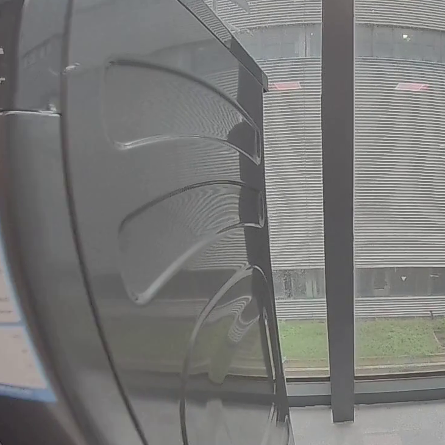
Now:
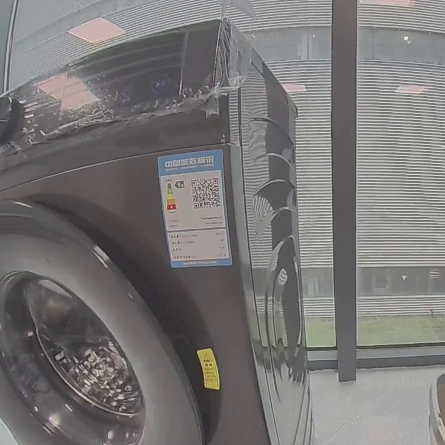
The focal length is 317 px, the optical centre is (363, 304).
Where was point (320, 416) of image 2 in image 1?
out of view
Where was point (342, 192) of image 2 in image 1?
[335, 191]
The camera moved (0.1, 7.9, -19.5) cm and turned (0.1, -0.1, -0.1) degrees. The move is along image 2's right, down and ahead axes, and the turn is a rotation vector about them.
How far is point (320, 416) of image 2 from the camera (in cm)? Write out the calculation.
In image 1: out of view, so can't triangulate
Depth ≈ 94.0 cm
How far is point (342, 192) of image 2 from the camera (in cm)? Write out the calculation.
In image 1: (335, 191)
Lens distortion: small
Without the rotation = (335, 191) rotated by (-0.1, 0.1, 0.1) degrees = (336, 192)
Disparity in x = 336 − 342 = -6 px, too small to triangulate
Depth ≈ 87.5 cm
